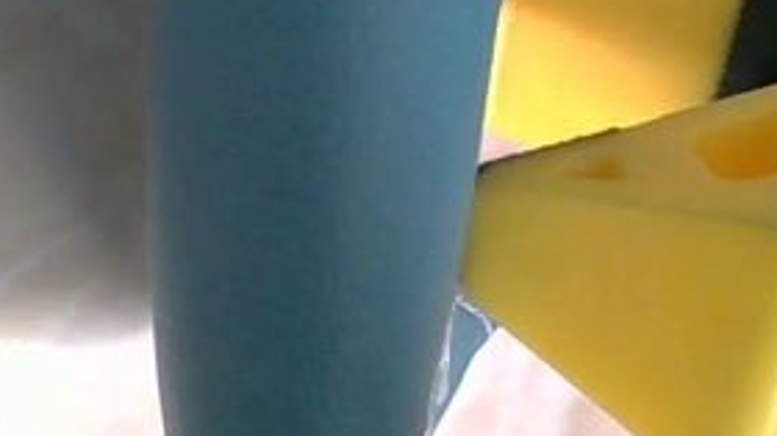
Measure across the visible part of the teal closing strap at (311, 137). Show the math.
Real size ≈ 1.9 cm
Edge pixels: (153, 128), (474, 148)
Size in pixels = √((474 − 153)² + (148 − 128)²) = 322 px
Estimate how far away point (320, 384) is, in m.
0.062
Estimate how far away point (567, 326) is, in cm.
11.4
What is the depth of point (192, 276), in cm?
6.3
